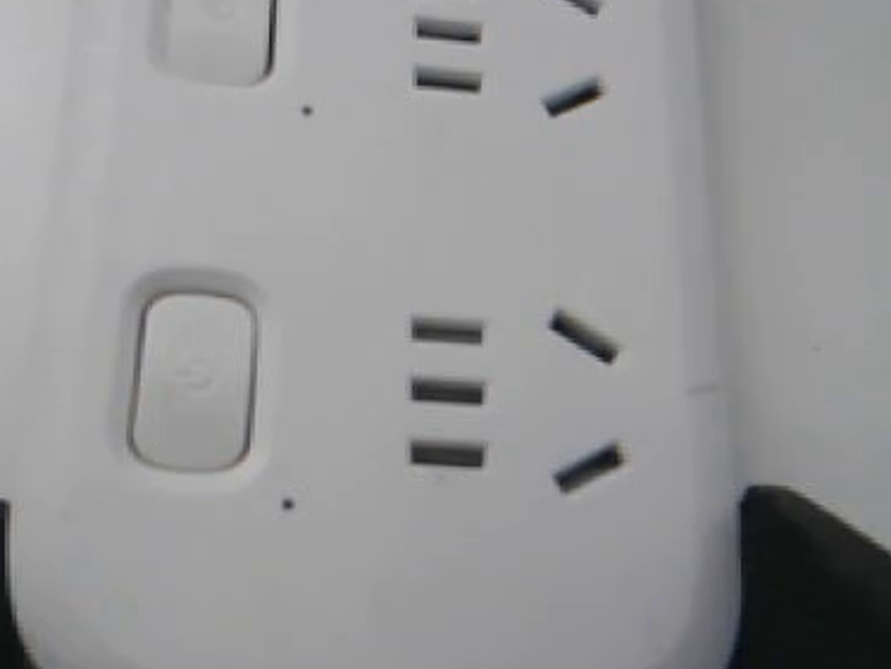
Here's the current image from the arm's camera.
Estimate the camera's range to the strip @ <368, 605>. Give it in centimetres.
10.8
